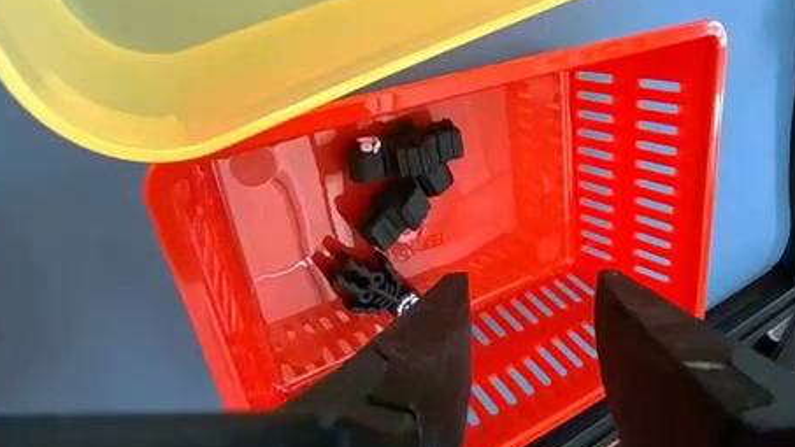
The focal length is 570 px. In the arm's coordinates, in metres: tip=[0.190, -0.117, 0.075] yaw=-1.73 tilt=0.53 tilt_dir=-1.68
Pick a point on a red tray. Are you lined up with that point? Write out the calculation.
Red tray: at (641, 125)
Spot straight below the gripper: (387, 200)
Offset right in the image ≈ 0.084 m
Offset up in the image ≈ 0.018 m
Image right, in the arm's axes = (cos(yaw), sin(yaw)) = (cos(-1.73), sin(-1.73)) = (-0.159, -0.987)
Image up, in the arm's axes = (-sin(yaw), cos(yaw)) = (0.987, -0.159)
Move = offset right × image right + offset up × image up = 0.084 × (-0.159, -0.987) + 0.018 × (0.987, -0.159) = (0.004, -0.086) m
Goal = tip + move = (0.190, -0.117) + (0.004, -0.086) = (0.194, -0.203) m
Distance to move = √(0.004² + (-0.086)²) = 0.086 m
Lined up (within 0.02 m)? 0.086 ≥ 0.02, so no
